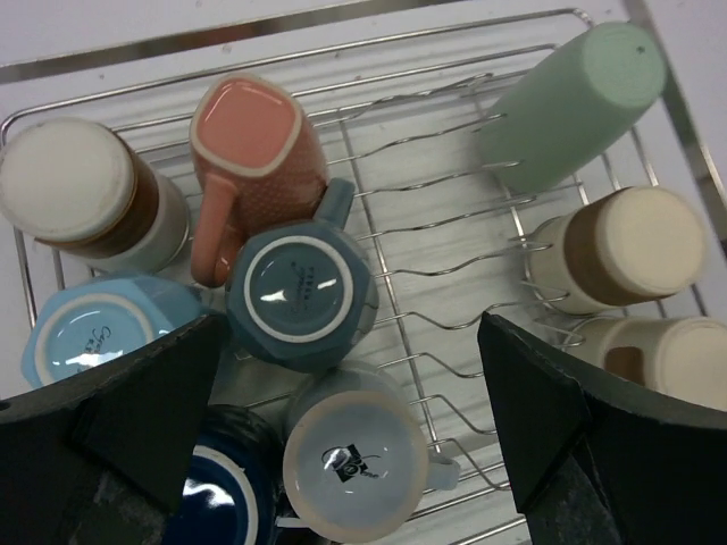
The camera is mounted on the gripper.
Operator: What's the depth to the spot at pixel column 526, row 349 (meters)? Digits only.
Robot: 0.111
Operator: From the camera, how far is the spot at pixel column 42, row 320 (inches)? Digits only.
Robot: 7.2
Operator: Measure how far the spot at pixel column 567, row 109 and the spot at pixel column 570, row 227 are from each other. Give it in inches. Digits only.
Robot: 2.8
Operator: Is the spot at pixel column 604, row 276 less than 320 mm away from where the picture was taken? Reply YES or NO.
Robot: YES
